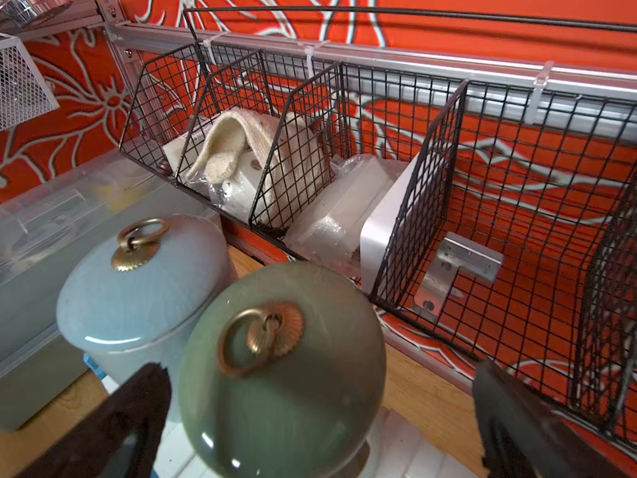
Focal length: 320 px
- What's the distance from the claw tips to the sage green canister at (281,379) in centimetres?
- approximately 1.8 centimeters
